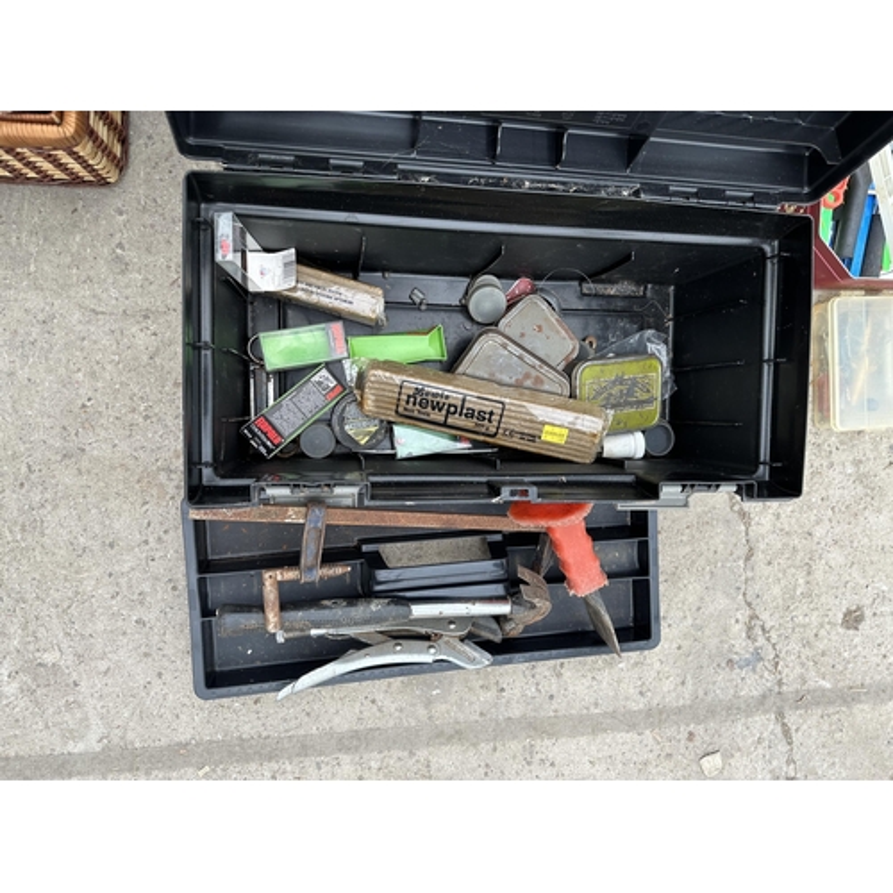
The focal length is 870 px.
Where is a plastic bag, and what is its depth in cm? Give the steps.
Position in the image: (645, 347)
Edge pixels: (615, 342), (672, 370)
Size in the image = √((672 - 615)² + (370 - 342)²) = 64 px
Actual size ≈ 6.5 cm
Depth = focal length · actual size / size in the image = 870 · 6.5 / 64 = 88.4 cm
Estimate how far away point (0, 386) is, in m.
0.934
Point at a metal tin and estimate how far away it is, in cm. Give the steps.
Position in the image: (509, 365)
Edge pixels: (467, 350), (568, 384)
Size in the image = √((568 - 467)² + (384 - 350)²) = 107 px
Actual size ≈ 10.4 cm
Depth = focal length · actual size / size in the image = 870 · 10.4 / 107 = 84.6 cm
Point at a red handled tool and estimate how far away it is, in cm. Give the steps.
Position in the image: (572, 556)
Edge pixels: (543, 502), (618, 656)
Size in the image = √((618 - 543)² + (656 - 502)²) = 171 px
Actual size ≈ 15.9 cm
Depth = focal length · actual size / size in the image = 870 · 15.9 / 171 = 80.9 cm
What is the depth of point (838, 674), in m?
1.059
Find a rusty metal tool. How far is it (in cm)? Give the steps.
Position in the image: (361, 517)
Edge pixels: (190, 509), (543, 527)
Size in the image = √((543 - 190)² + (527 - 509)²) = 353 px
Actual size ≈ 32.4 cm
Depth = focal length · actual size / size in the image = 870 · 32.4 / 353 = 79.9 cm
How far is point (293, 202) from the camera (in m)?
0.740
